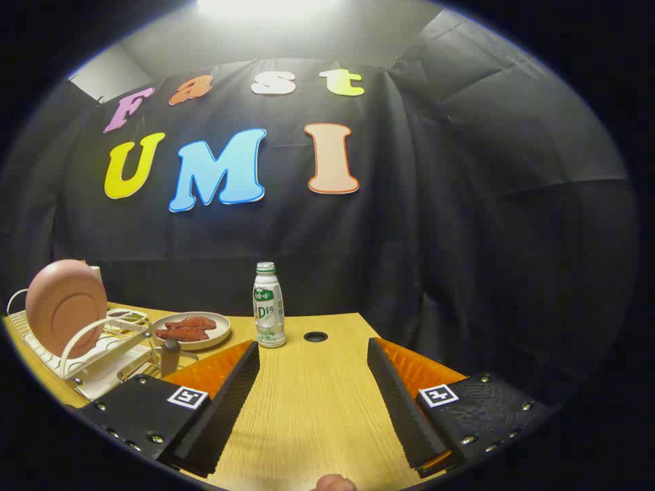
What is the distance between the camera and pixel <204, 129>?
approx. 60.7 centimetres
In this picture, how far from the camera is the pale wooden tabletop located at <310, 408>?
approx. 20.8 centimetres
Checking: how far is the shallow cream-coloured dish located at <216, 337> from my camera right now?
approx. 37.3 centimetres
Depth reading at pixel <400, 302>?
approx. 70.4 centimetres
how far is the shallow cream-coloured dish located at <216, 337> from the pale wooden tabletop located at <310, 408> in real life
approx. 26.3 centimetres
